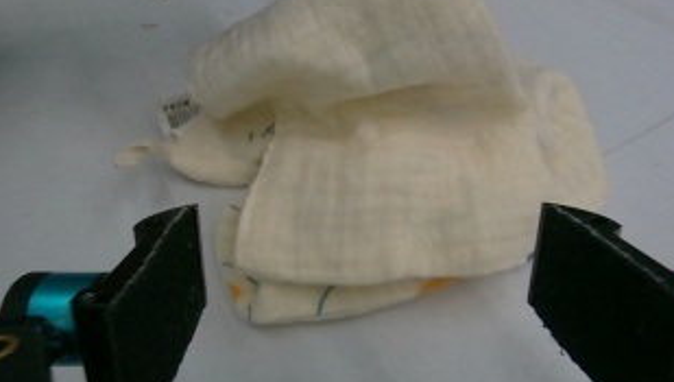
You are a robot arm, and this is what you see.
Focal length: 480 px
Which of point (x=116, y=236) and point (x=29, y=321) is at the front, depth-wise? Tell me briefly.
The closer one is point (x=29, y=321).

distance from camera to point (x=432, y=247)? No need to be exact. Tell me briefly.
Somewhere near 7 inches.

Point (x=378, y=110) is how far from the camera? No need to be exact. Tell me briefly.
Close to 8 inches.

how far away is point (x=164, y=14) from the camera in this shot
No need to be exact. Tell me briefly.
About 13 inches.

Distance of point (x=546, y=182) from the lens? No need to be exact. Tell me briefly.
It's about 7 inches away.

